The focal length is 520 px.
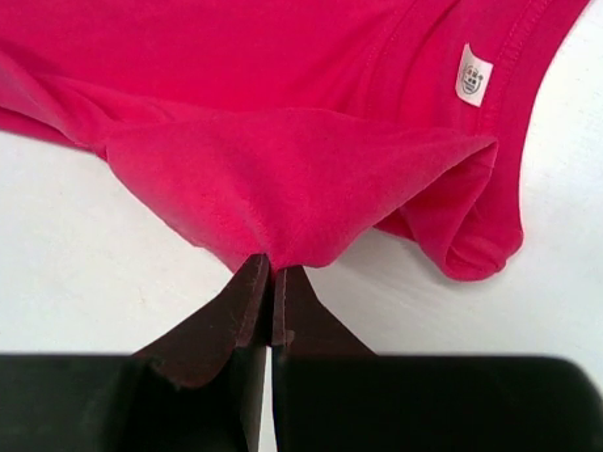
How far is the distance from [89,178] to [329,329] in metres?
0.305

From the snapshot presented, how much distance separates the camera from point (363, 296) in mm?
316

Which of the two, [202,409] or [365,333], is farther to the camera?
[365,333]

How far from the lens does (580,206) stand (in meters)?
0.286

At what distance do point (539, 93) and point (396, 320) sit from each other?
154 mm

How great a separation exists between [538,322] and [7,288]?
0.360m

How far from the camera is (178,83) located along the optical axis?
333mm

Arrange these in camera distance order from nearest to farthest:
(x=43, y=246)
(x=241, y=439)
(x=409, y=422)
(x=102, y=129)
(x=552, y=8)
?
1. (x=409, y=422)
2. (x=241, y=439)
3. (x=552, y=8)
4. (x=102, y=129)
5. (x=43, y=246)

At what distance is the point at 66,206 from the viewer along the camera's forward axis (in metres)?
0.357

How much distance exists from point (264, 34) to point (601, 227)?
8.95 inches

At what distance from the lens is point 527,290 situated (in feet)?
0.968

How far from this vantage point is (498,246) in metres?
0.291

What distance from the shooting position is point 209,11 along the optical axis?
1.068 ft

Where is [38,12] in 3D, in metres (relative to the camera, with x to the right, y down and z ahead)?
(-0.186, -0.151, 0.353)

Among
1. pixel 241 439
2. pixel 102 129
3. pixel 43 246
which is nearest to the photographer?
pixel 241 439

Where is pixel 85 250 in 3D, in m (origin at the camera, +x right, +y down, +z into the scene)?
(-0.151, 0.017, 0.356)

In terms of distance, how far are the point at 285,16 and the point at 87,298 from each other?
0.233 meters

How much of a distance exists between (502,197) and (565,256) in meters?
0.048

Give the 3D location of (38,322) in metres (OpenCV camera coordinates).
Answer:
(-0.190, 0.070, 0.369)

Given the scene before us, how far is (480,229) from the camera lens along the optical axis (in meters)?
0.294

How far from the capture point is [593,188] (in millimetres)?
284

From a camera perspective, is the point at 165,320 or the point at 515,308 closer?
the point at 515,308

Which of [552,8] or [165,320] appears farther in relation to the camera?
[165,320]
